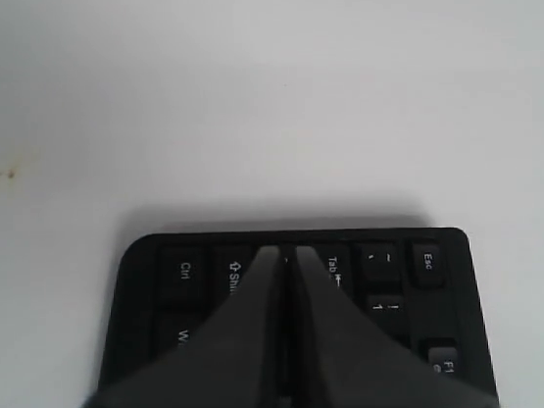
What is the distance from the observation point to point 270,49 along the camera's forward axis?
0.243 metres

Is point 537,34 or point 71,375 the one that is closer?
point 71,375

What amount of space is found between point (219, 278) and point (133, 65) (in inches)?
4.61

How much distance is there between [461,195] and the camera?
22.5 cm

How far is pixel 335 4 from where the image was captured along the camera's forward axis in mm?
255

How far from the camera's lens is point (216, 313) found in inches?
3.41

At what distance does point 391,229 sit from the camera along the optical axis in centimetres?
19.8

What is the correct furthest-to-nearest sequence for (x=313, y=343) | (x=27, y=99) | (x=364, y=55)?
(x=364, y=55) → (x=27, y=99) → (x=313, y=343)

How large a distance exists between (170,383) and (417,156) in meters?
0.192

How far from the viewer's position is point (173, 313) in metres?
0.181

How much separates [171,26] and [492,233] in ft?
0.606

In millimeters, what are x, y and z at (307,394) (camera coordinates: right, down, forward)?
(4, 22, 58)

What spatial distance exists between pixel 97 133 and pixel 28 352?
9.4cm

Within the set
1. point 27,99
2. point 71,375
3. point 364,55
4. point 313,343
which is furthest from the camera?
point 364,55

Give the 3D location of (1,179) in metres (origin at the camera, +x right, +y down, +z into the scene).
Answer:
(-0.116, -0.011, 0.211)

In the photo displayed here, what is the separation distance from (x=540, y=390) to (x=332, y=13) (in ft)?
0.657

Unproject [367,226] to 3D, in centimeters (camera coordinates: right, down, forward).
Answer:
(4.3, 1.0, 21.7)

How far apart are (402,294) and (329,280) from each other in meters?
0.098

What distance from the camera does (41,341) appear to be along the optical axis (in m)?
0.192

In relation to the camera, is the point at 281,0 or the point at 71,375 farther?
the point at 281,0

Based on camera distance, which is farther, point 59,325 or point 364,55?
point 364,55

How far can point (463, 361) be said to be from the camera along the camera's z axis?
0.590ft

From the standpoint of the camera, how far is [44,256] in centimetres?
20.3
